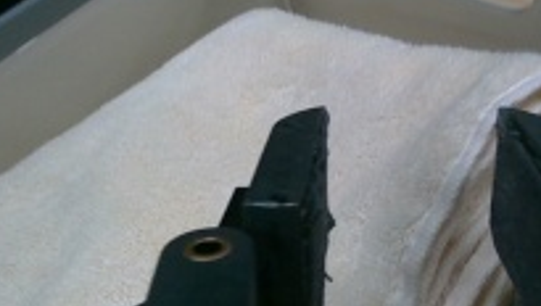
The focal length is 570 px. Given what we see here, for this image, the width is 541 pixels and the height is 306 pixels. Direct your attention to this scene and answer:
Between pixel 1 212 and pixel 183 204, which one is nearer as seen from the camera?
pixel 183 204

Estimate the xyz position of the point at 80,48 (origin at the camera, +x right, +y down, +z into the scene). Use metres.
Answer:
(-0.070, -0.040, 0.226)

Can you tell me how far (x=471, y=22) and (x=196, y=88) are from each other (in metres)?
0.11

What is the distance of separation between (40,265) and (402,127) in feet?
0.36

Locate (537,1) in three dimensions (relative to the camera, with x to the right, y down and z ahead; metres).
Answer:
(0.090, -0.052, 0.181)

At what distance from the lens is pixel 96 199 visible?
18.5cm

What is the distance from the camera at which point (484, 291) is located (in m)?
0.11

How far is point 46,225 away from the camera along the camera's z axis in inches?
7.32

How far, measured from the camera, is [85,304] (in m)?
0.16

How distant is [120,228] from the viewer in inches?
6.89

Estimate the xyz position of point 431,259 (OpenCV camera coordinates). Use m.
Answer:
(0.034, 0.022, 0.117)

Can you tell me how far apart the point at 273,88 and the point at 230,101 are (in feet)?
0.05

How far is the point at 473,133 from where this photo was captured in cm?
11.4

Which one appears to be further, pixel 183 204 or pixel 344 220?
pixel 183 204

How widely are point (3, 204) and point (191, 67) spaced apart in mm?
75

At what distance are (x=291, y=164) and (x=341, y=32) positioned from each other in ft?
0.40

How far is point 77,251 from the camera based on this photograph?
174mm

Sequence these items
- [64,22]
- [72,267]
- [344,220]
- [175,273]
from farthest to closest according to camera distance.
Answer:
1. [64,22]
2. [72,267]
3. [344,220]
4. [175,273]

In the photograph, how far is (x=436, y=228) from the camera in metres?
0.12

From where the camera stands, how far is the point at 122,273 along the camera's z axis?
16.4 cm

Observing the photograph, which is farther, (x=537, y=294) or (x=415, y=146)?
(x=415, y=146)

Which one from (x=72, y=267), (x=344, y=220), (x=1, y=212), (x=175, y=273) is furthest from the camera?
(x=1, y=212)

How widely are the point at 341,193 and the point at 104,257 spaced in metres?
0.07
